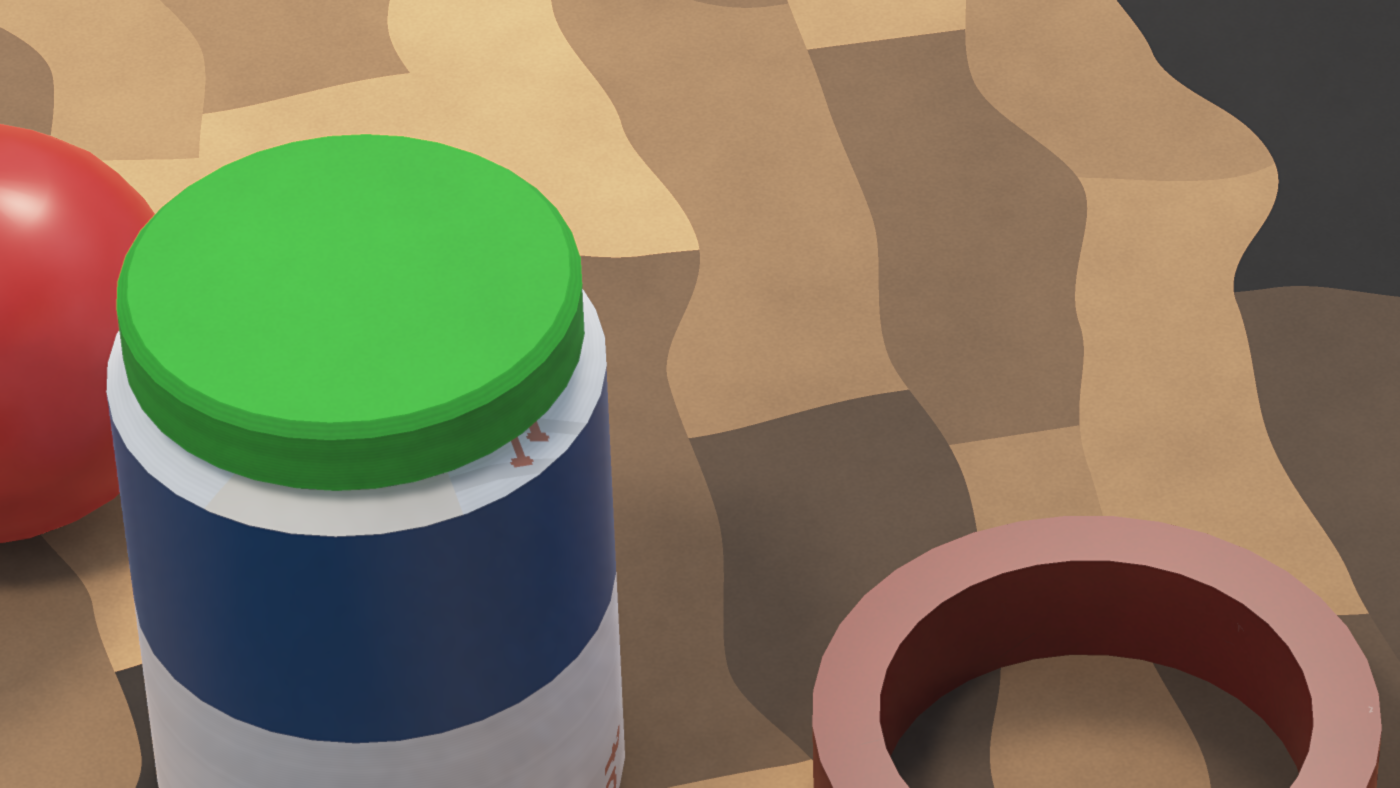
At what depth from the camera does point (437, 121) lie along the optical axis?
1.11 metres

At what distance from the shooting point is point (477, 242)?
35.10 inches

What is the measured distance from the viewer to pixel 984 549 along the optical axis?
972 mm

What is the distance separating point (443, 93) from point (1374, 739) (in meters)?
0.28

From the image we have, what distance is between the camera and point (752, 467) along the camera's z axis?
3.364 feet

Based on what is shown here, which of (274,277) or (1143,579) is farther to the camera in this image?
(1143,579)

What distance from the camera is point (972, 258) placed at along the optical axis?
3.509 ft

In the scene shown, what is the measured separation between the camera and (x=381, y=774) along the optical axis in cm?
90.6

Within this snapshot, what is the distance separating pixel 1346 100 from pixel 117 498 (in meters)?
0.27

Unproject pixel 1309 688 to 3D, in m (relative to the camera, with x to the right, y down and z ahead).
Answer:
(0.107, 0.052, 0.944)

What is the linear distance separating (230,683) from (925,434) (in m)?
0.18

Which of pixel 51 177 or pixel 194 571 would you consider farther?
pixel 51 177

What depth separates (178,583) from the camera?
0.89 meters

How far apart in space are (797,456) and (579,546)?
0.438ft

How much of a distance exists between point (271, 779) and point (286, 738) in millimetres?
12

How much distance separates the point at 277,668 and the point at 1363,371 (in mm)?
254

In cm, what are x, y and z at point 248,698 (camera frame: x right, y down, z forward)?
(-7.6, 5.1, 90.0)

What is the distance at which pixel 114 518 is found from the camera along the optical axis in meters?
1.02

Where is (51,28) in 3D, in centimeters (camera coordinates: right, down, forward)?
(-13.7, -7.7, 113.2)

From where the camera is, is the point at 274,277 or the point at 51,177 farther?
the point at 51,177

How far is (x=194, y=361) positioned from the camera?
2.858 feet
